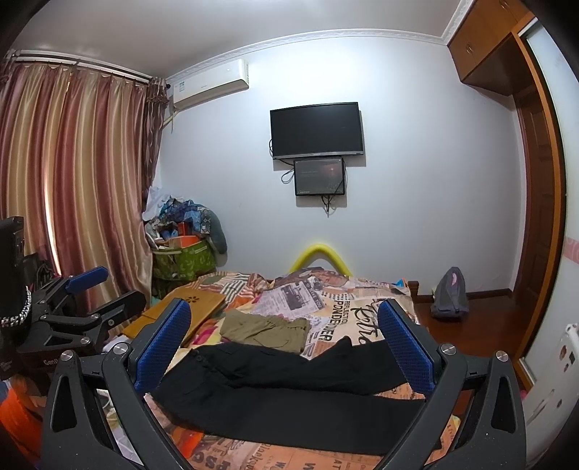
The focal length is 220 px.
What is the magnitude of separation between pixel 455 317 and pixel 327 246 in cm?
124.2

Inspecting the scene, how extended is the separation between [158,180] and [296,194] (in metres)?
1.55

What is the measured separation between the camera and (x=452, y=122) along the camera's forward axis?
1.28m

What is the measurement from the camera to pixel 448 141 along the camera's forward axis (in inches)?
52.65

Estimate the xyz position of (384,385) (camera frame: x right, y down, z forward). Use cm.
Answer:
(25.4, 36.2, 42.7)

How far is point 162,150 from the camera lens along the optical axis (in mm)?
2091

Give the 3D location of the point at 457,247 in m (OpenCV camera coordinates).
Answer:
(1.524, 0.069, 1.504)

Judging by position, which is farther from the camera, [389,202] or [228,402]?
[389,202]

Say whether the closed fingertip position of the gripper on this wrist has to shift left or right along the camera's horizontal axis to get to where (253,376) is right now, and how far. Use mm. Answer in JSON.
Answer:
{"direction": "left", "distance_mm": 73}

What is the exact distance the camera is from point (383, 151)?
1533 mm

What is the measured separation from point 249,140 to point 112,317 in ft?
6.38

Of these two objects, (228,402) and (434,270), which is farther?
(434,270)

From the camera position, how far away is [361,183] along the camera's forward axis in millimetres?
1644

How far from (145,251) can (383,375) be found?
2.01m

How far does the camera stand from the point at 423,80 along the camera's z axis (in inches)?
49.30

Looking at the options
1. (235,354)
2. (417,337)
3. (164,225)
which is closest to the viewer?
(417,337)

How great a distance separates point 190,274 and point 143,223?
728mm

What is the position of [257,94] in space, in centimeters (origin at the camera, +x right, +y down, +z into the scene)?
(-22.9, -130.1, 169.2)

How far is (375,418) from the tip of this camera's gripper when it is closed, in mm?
446

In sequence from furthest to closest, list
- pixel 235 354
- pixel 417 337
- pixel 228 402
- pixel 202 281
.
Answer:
pixel 202 281
pixel 235 354
pixel 228 402
pixel 417 337

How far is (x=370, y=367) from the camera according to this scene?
1.581 ft

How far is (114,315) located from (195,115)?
235.7 centimetres

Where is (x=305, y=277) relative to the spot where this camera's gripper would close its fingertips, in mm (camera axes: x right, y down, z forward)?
(115, 151, 974)

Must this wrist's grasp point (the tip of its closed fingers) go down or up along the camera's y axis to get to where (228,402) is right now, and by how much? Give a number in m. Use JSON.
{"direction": "down", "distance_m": 0.331}

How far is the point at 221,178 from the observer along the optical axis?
1.97 m

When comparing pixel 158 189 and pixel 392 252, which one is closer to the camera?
pixel 392 252

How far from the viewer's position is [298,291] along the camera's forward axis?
1.01 metres
